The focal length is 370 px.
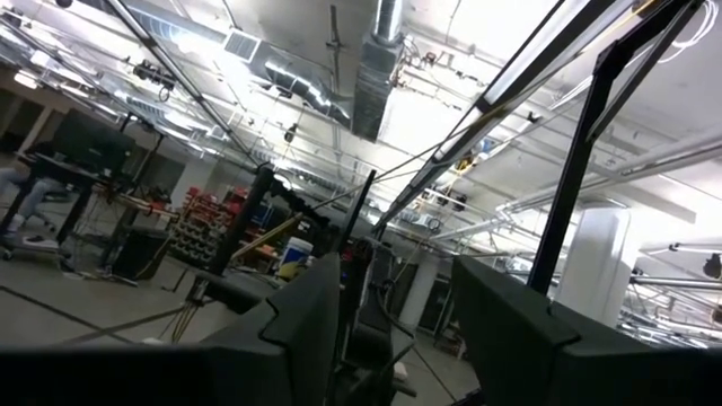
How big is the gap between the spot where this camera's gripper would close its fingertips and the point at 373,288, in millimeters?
458

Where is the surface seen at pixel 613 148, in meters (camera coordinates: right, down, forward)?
(2.026, -0.474, 2.945)

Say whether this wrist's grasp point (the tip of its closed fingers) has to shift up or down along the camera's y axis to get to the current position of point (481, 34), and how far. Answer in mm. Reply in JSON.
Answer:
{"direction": "up", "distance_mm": 1146}

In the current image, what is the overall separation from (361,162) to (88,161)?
9.969 feet

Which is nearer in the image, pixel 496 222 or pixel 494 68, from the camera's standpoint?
pixel 494 68

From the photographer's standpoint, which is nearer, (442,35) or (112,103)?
(442,35)

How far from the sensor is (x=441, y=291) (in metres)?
4.33

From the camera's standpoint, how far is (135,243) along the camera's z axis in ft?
11.50

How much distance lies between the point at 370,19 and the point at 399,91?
0.77 metres

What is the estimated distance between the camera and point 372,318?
1.633 feet

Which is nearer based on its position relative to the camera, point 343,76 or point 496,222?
point 343,76

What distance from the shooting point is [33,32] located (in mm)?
4397

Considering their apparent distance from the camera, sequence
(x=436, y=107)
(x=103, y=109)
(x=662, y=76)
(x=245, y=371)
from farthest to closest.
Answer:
1. (x=103, y=109)
2. (x=436, y=107)
3. (x=662, y=76)
4. (x=245, y=371)

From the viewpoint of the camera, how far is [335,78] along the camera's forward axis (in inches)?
136.66

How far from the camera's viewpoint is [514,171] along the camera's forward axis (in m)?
3.88

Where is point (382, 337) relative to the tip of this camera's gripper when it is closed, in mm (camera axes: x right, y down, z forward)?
(14, 147, 353)

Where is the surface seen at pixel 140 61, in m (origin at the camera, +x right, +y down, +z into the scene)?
(-2.724, -1.766, 4.401)

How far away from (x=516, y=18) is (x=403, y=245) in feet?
10.87

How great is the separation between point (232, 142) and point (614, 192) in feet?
14.37

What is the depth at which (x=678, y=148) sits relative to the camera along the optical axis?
2483 mm

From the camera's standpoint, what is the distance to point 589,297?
10.469ft

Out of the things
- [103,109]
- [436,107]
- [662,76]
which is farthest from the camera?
[103,109]

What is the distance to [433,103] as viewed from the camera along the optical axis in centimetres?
320.6

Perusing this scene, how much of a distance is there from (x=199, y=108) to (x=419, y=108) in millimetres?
3016

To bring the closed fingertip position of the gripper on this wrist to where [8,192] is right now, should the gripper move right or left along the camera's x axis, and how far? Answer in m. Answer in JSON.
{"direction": "left", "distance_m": 3.400}

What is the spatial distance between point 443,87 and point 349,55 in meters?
0.85

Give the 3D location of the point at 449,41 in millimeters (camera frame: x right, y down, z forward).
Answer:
(598, -1159, 2549)
